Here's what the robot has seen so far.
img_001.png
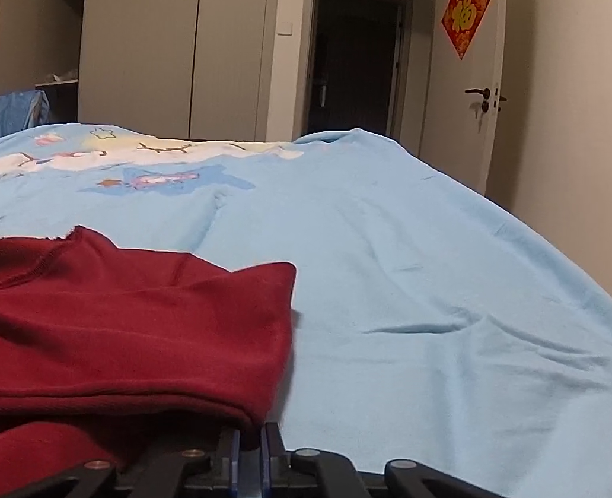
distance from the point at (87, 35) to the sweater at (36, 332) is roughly 3.1 m
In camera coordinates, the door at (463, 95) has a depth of 2.1 m.
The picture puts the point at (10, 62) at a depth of 2.4 m.
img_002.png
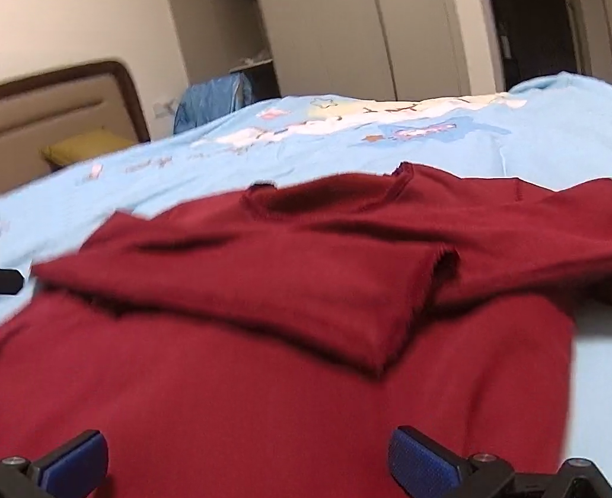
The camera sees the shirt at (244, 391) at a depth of 0.2 m.
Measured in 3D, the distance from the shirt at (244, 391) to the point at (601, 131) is 0.6 m.
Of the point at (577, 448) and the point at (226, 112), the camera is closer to the point at (577, 448).
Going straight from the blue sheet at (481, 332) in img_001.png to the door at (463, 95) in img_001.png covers 2.2 m.
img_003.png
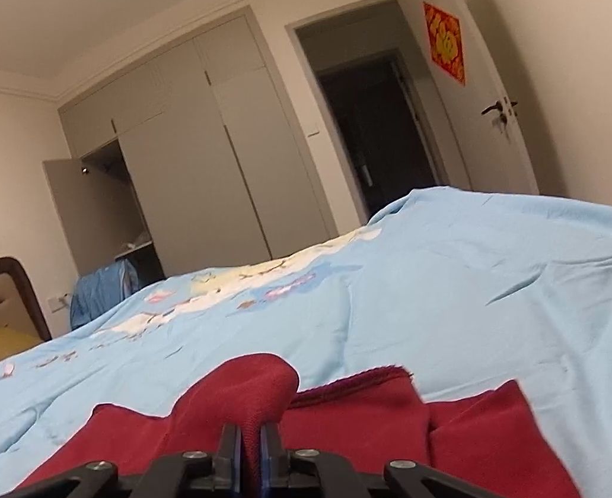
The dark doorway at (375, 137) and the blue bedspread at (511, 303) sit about 4.3 m from each other.
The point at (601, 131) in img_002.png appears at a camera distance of 0.5 m.
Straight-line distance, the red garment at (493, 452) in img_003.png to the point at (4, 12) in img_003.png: 3.2 m.
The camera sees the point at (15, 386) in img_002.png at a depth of 0.2 m.
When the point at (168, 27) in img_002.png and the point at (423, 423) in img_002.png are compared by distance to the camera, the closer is the point at (423, 423) in img_002.png.
